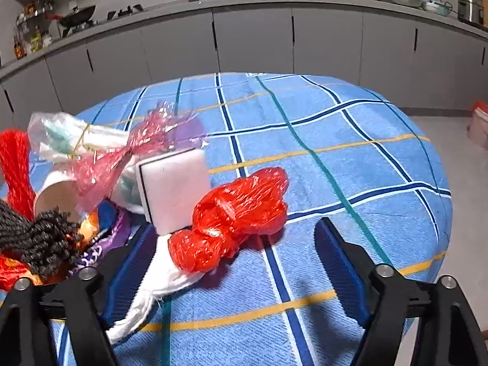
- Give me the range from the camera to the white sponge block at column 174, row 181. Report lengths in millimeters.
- Its depth is about 183 mm.
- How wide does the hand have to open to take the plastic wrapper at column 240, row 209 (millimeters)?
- About 43 mm across.
